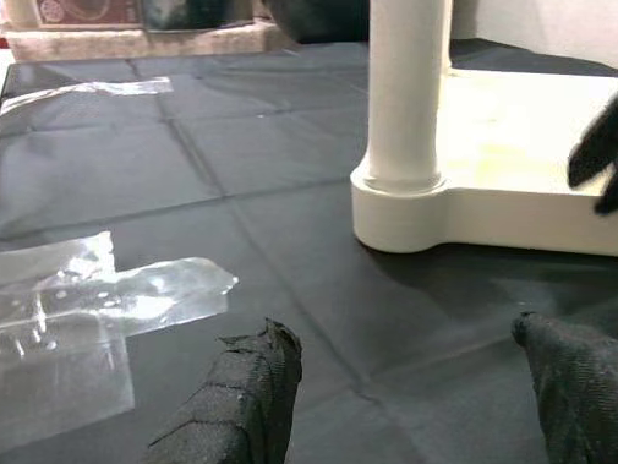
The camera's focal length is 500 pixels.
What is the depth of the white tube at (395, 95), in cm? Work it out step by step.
True span ≈ 3.5 cm
Opposite edges: (369, 95), (438, 97)
Span in pixels = √((438 - 369)² + (97 - 95)²) = 69 px
Depth = focal length · true span / span in pixels = 500 · 3.5 / 69 = 25.4 cm
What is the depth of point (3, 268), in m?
0.26
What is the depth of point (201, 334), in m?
0.22
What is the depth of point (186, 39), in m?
1.04
